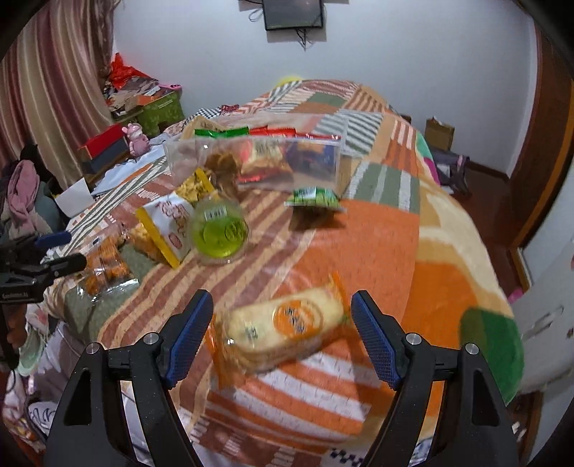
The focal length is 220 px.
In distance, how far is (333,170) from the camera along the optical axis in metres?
0.235

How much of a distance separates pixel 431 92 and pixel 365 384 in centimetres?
183.6

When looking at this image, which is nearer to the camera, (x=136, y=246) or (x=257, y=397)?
(x=257, y=397)

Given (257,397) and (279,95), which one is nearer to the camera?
(257,397)

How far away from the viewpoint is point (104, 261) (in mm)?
186

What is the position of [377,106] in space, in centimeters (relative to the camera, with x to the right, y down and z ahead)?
(32.3, -43.8, 59.3)

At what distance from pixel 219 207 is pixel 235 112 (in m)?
0.689

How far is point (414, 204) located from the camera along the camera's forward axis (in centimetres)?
23.1

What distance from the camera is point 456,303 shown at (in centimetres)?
13.5

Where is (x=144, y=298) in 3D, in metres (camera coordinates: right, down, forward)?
(-0.125, 0.055, 0.172)

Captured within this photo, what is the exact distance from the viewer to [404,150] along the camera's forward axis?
40.7 cm

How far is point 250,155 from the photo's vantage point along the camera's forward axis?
0.251 meters

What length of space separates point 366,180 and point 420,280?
0.561 ft

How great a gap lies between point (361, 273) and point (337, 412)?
11.1cm

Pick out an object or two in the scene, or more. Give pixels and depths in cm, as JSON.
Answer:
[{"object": "green jelly cup", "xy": [218, 233], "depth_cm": 18.6}, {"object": "small green packet", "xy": [316, 198], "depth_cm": 20.3}, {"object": "orange label", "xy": [287, 323], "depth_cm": 12.5}]

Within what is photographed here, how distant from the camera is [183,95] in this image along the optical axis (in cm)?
150.9

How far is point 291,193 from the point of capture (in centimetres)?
27.3

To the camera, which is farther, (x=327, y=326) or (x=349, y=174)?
(x=349, y=174)
